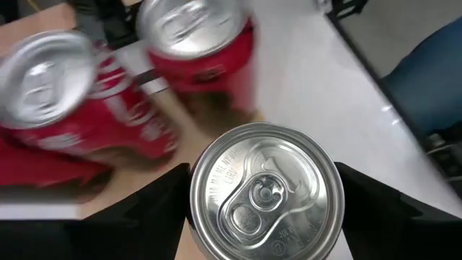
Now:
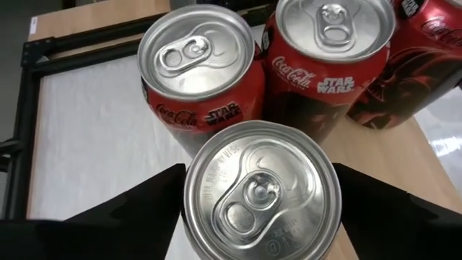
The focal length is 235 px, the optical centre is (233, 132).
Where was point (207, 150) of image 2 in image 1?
moved
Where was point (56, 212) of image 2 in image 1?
out of view
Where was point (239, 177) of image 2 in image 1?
moved
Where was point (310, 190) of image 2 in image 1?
moved
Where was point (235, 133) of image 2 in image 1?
moved
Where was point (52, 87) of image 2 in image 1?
out of view
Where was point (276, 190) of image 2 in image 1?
moved
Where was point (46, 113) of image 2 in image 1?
out of view
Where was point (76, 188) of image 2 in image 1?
out of view
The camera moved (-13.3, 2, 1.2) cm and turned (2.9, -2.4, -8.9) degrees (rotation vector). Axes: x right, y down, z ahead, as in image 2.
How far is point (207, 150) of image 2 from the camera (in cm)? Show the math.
Match in image 1: it moved, so can't triangulate
Depth by eye ≈ 8.7 cm
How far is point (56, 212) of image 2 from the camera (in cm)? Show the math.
Match in image 1: out of view, so can't triangulate
Depth by eye ≈ 35.2 cm
